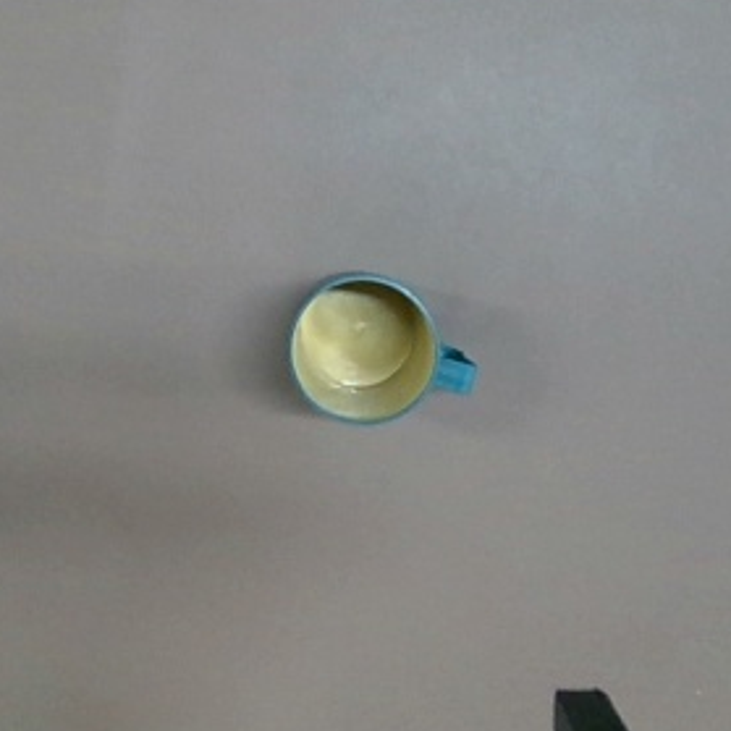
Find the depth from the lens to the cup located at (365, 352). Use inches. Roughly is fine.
Maybe 25 inches.
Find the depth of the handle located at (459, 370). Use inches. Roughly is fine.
Maybe 24 inches.
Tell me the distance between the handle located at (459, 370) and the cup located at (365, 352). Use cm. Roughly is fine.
It comes to 7 centimetres.
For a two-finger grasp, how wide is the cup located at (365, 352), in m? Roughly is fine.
0.09 metres
